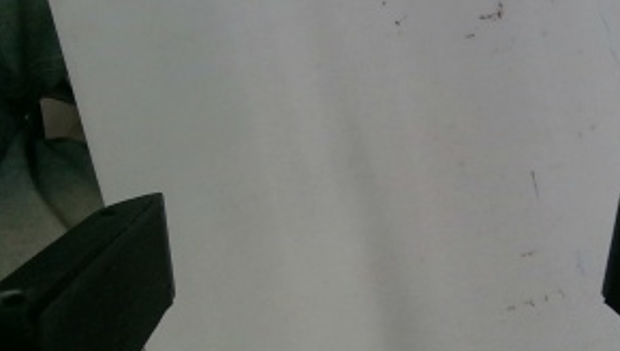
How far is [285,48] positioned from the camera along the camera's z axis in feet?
0.866

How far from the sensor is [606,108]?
0.811ft

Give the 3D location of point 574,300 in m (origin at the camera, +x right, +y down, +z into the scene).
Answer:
(0.147, 0.070, 0.247)

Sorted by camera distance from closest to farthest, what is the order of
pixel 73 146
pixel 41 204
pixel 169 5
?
pixel 169 5, pixel 41 204, pixel 73 146

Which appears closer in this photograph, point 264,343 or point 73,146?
point 264,343

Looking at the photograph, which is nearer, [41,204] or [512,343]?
[512,343]

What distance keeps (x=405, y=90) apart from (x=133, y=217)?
7.84 inches

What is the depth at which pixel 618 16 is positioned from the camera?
247mm

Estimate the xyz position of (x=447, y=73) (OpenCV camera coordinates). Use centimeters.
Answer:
(7.7, -5.7, 25.6)

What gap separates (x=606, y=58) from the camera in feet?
0.813

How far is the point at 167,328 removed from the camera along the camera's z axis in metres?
0.267

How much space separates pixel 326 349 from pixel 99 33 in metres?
0.220

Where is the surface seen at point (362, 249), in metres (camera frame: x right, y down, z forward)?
(0.030, 0.041, 0.258)

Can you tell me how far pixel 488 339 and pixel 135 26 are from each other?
0.265 m

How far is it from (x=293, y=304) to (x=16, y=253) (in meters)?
0.244

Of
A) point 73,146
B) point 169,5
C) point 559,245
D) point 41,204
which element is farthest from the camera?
point 73,146

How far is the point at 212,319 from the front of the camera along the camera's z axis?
0.871 feet

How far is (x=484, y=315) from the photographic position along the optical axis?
0.825ft

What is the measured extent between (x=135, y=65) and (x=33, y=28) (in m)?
0.240

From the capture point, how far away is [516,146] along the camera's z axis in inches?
9.90

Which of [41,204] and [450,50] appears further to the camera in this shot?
[41,204]

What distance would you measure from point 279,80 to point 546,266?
18.2 centimetres

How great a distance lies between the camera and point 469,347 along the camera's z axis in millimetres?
252
